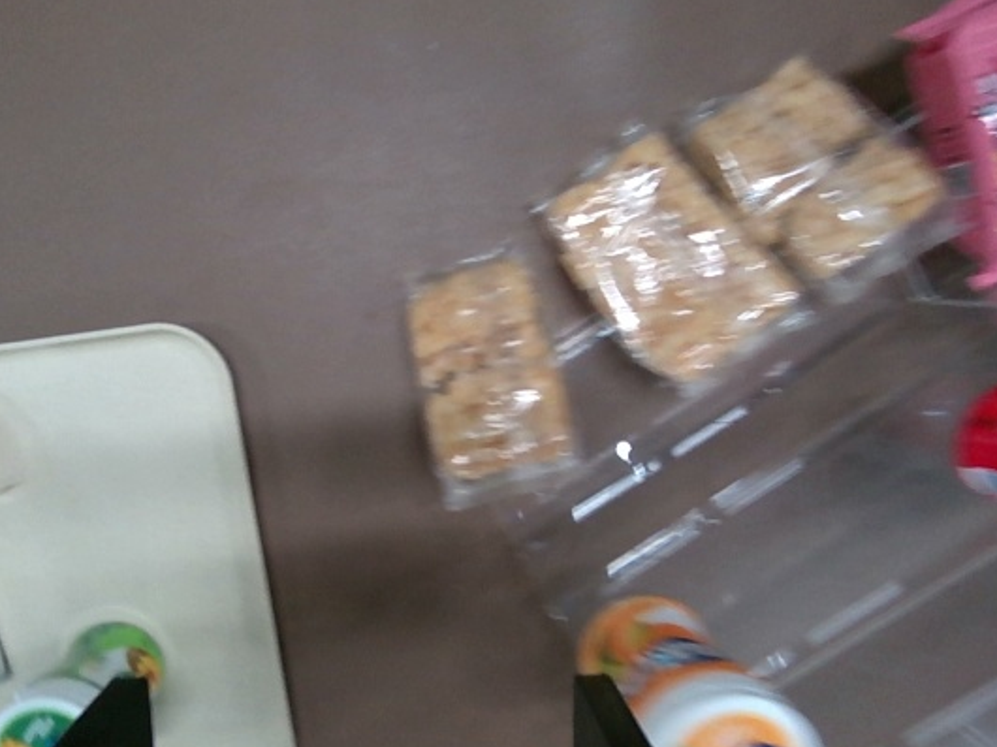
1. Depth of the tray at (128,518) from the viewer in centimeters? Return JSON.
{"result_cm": 38.0}
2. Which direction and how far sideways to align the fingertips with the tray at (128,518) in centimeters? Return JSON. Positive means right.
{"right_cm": -14.2}
